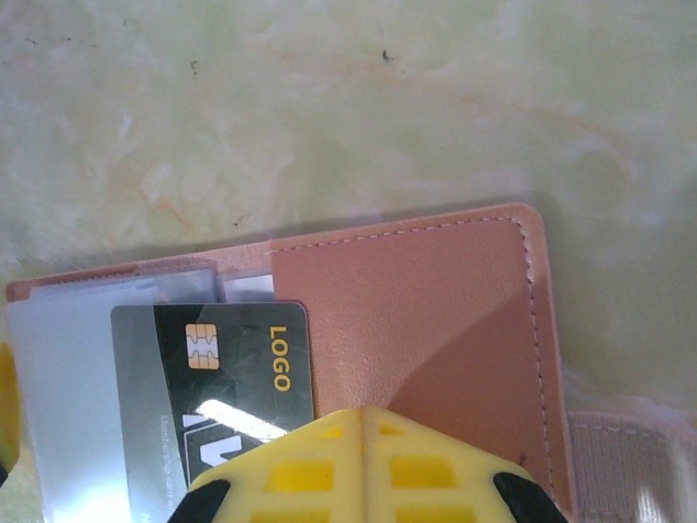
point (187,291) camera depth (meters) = 0.112
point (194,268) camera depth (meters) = 0.113
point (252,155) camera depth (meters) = 0.107
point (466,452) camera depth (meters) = 0.070
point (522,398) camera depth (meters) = 0.085
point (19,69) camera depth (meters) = 0.139
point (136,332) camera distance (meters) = 0.115
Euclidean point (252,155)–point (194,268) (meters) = 0.033
